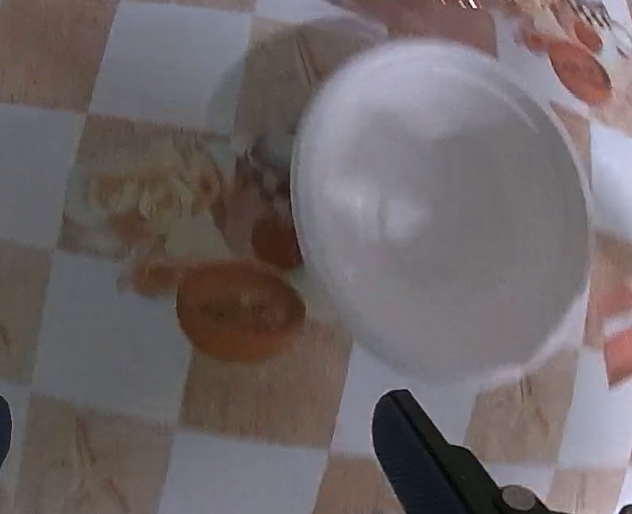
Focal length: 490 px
Check: point (540, 161) nearer than 11 cm to camera?
no
What is the distance between the camera and the white bowl @ (443, 214), in centimeters?
22.0 cm
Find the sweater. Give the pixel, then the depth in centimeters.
I can't find the sweater in this picture.
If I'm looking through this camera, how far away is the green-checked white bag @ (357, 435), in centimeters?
I can't see the green-checked white bag here.
Depth-wise, point (590, 62) or point (20, 264): which comes first?
point (20, 264)
